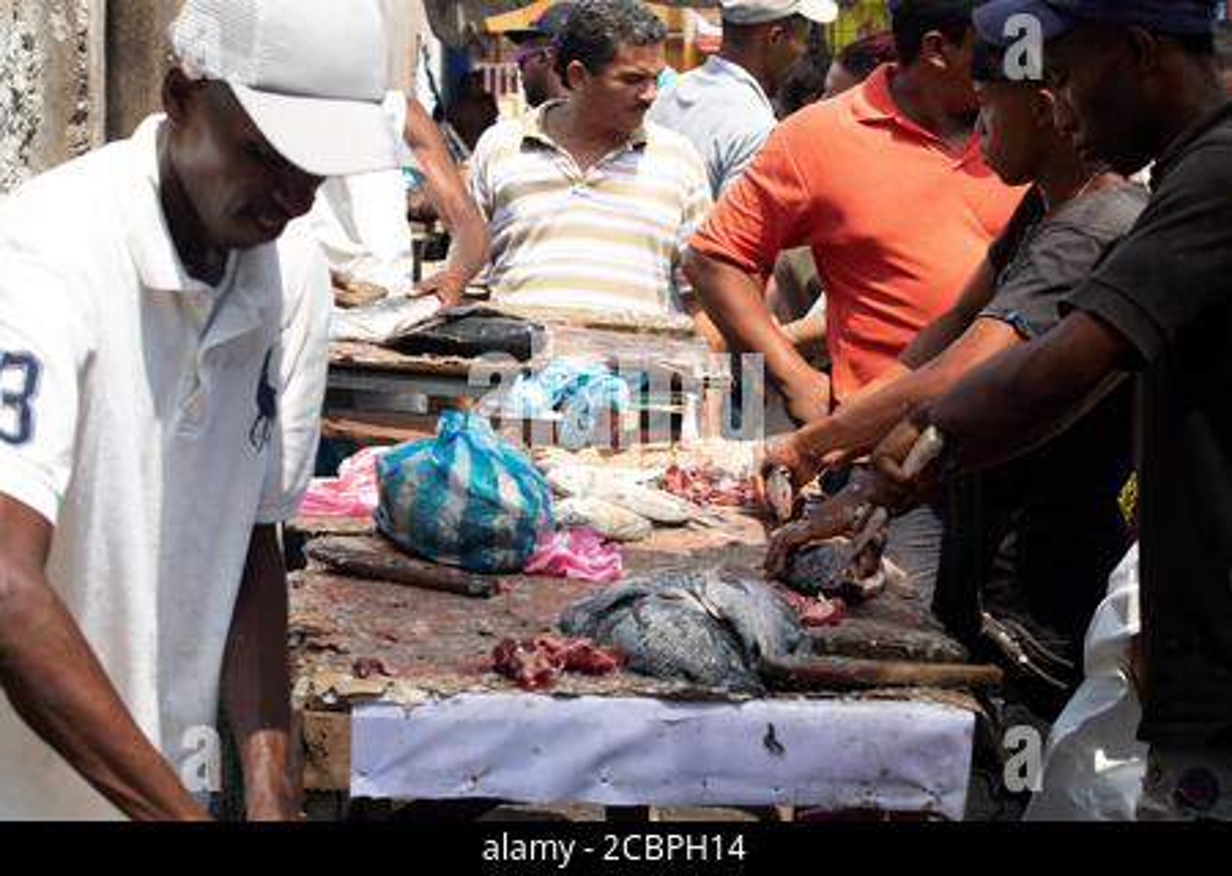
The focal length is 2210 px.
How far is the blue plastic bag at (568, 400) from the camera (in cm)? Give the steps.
Opposite edges: (506, 401), (630, 401)
Actual size: about 32.6 cm
Size in the image = 630 - 506 = 124 px
Depth = focal length * actual size / size in the image = 2210 * 32.6 / 124 = 581.0 cm
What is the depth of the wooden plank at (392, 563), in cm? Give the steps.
Opposite edges: (307, 547), (498, 582)
Actual size: about 38.0 cm
Size in the image = sqrt((498 - 307)^2 + (582 - 547)^2) = 194 px
Depth = focal length * actual size / size in the image = 2210 * 38.0 / 194 = 432.9 cm
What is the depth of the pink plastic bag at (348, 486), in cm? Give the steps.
Opposite edges: (300, 505), (377, 504)
Actual size: about 17.9 cm
Size in the image = sqrt((377 - 300)^2 + (505 - 504)^2) = 77 px
Depth = focal length * actual size / size in the image = 2210 * 17.9 / 77 = 513.8 cm
